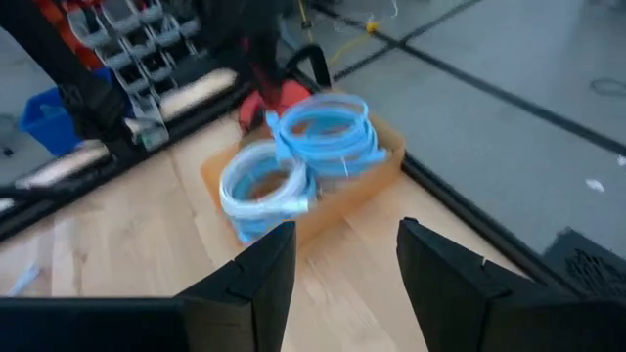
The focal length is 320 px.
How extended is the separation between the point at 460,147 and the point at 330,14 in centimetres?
191.7

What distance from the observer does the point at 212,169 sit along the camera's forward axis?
491 millimetres

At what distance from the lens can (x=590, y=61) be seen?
1640 mm

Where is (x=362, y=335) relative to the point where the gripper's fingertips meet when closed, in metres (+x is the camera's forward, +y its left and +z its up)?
(0.232, -0.042, -0.152)

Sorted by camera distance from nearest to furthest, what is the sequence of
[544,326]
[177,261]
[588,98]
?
[544,326] < [177,261] < [588,98]

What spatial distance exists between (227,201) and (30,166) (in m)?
2.695

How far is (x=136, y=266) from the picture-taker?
475 millimetres

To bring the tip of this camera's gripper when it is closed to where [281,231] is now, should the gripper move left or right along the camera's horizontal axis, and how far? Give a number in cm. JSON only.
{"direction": "left", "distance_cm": 2.0}

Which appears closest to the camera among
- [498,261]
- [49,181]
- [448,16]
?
[498,261]

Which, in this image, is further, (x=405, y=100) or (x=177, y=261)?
(x=405, y=100)

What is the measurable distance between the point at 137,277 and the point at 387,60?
2057mm

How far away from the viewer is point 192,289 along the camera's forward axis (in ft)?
0.199

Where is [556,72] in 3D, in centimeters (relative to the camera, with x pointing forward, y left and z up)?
(165.7, -127.8, 55.7)

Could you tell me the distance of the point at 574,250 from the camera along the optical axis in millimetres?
1087

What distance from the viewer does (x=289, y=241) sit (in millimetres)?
88

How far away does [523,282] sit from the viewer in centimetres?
6.4

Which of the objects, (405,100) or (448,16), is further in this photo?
(448,16)

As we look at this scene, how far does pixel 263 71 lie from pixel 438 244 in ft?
1.190

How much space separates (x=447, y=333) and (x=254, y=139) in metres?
0.489

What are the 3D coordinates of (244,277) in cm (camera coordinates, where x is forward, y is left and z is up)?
(6.6, 1.5, -2.1)

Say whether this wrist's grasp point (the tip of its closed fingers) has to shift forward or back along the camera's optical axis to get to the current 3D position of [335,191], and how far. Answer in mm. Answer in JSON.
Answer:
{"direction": "forward", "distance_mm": 308}

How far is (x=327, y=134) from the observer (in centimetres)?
50.3

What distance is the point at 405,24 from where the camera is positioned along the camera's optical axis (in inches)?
93.20

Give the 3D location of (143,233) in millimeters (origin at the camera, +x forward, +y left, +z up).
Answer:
(513, 278, -90)

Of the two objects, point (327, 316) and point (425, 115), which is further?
point (425, 115)

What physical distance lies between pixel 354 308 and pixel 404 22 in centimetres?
252.7

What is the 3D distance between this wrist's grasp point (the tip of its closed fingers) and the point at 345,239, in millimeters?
319
